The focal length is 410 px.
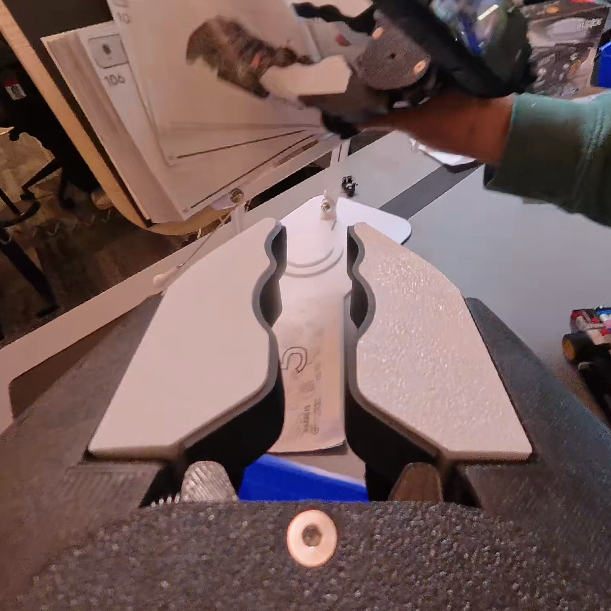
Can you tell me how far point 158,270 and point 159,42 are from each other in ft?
1.06

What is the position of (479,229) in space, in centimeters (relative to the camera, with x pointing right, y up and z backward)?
(20.6, 9.4, -46.7)

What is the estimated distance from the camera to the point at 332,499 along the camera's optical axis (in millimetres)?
228

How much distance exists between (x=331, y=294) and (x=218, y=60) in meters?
0.24

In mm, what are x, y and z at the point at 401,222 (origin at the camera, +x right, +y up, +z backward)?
(122, 109, -500)

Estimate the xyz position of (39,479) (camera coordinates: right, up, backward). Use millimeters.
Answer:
(-37, -24, -63)

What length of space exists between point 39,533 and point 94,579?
0.01 meters

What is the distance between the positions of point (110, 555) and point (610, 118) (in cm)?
32.4

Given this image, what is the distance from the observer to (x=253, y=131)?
0.996 ft

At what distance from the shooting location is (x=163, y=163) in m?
0.28

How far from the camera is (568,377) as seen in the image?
1.080ft

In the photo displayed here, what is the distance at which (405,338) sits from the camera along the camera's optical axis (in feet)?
0.27

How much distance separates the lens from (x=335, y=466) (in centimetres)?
32.5

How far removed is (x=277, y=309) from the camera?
0.11 metres

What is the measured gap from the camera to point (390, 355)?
0.08 meters

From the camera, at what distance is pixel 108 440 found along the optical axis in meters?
0.07

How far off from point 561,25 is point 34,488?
2.495ft
